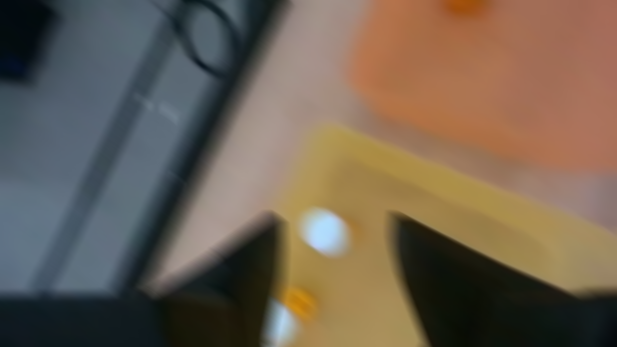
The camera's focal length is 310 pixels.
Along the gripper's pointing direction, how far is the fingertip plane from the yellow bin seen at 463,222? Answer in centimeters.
11.1 centimetres.

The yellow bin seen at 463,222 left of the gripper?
No.

